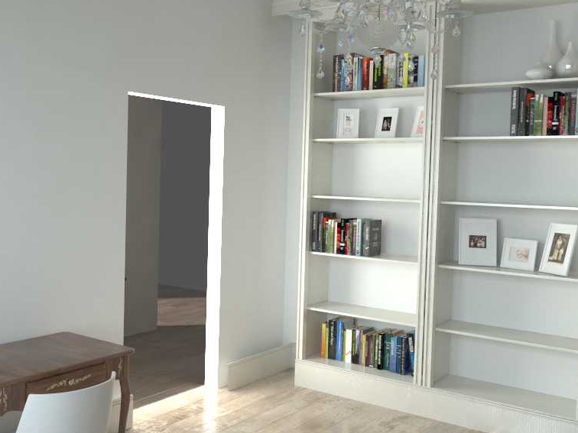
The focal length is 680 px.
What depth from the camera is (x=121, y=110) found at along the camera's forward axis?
3928 mm

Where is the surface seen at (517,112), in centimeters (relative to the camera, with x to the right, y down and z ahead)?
(136, -62, 410)

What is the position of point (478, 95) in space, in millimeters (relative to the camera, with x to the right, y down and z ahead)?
(1256, -806, 4555)

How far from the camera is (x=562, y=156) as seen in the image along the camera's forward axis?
428 centimetres

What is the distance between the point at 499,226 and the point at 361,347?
4.16 ft

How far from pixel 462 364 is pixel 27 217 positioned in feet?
9.80

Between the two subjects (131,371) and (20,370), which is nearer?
(20,370)

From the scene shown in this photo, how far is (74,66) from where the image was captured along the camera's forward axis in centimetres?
363

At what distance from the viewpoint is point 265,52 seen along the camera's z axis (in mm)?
5076

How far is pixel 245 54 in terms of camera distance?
4.87 m

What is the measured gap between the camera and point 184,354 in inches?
224

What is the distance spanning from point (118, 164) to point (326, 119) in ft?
5.82

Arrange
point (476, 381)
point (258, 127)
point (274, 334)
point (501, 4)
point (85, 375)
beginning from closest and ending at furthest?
point (85, 375) → point (501, 4) → point (476, 381) → point (258, 127) → point (274, 334)

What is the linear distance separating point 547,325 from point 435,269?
0.77m

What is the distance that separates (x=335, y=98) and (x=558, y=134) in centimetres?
166

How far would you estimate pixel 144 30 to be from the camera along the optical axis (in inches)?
159

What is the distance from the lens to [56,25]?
138 inches

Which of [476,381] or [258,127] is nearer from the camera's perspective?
[476,381]

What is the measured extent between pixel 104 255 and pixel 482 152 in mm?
2529

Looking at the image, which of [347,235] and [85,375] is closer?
[85,375]

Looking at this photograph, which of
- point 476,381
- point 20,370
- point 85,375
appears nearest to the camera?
point 20,370

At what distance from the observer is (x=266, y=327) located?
5.29 meters

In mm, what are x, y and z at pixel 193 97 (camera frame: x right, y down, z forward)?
(-634, -788, 4437)
